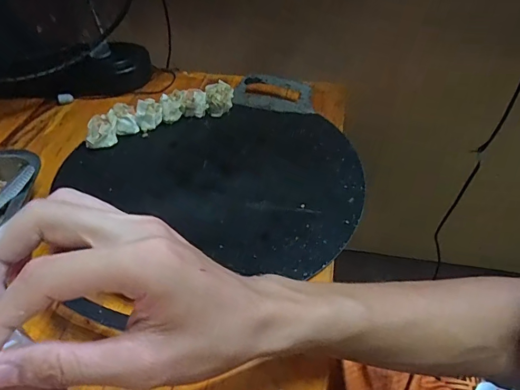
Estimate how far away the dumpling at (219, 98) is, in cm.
56.5
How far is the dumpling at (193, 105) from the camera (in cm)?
56.4
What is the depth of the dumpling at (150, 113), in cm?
54.4
